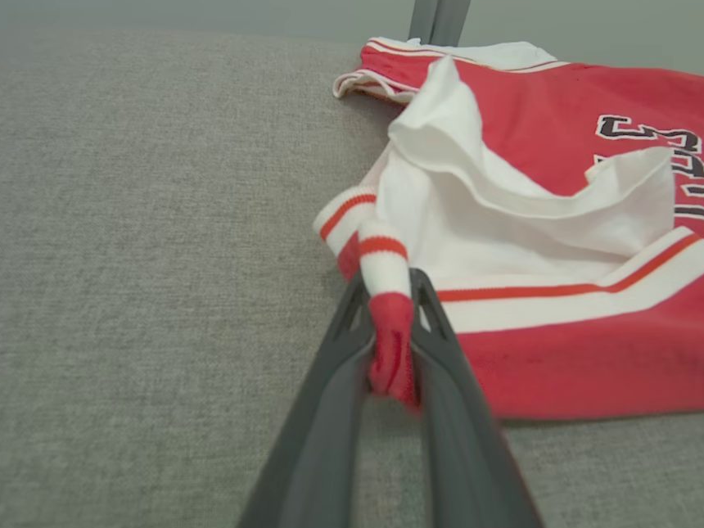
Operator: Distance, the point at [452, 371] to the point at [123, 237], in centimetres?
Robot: roughly 12.6 cm
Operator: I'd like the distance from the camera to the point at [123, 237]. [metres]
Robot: It's 0.144 m away.
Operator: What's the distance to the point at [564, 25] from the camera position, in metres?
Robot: 0.556 m, roughly.
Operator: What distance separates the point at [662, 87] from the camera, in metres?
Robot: The point at [662, 87] sits about 0.250 m away.
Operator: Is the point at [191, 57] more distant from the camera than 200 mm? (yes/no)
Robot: yes
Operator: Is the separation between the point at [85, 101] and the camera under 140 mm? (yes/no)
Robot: no
